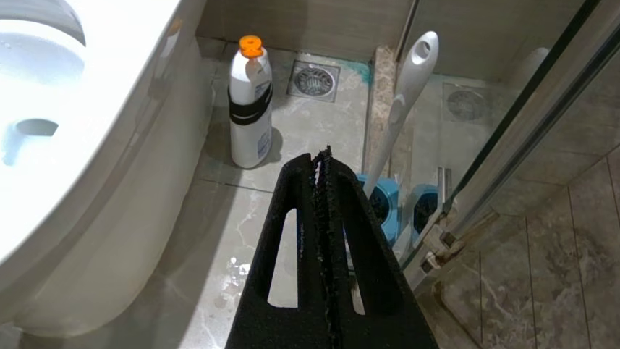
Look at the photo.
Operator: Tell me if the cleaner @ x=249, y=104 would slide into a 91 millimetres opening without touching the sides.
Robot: yep
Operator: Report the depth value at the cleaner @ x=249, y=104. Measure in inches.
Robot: 27.8 inches
